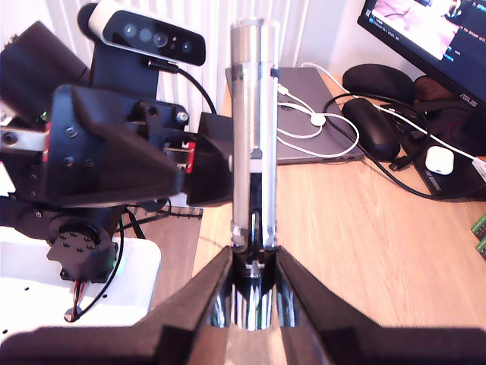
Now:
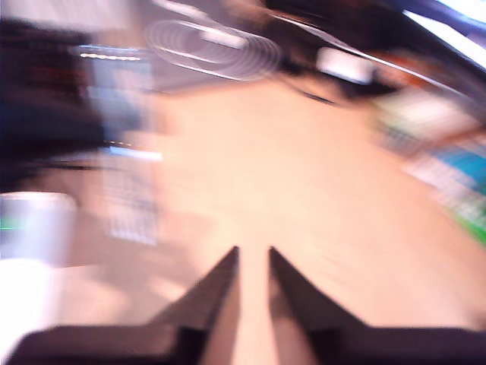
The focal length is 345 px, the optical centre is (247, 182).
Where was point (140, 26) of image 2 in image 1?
hidden
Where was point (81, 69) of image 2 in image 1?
moved
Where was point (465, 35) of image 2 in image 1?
out of view
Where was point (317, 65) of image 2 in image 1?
[428, 164]
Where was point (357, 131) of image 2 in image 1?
[468, 240]
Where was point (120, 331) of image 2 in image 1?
on the gripper
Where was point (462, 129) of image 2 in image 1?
out of view
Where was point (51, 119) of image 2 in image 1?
moved
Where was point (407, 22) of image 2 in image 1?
out of view
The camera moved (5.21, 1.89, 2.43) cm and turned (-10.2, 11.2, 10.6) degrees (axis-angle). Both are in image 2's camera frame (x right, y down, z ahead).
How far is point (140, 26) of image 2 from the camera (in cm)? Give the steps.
In image 1: hidden, so can't triangulate
Depth ≈ 65.2 cm
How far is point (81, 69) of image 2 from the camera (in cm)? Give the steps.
In image 1: it moved, so can't triangulate
Depth ≈ 18.8 cm
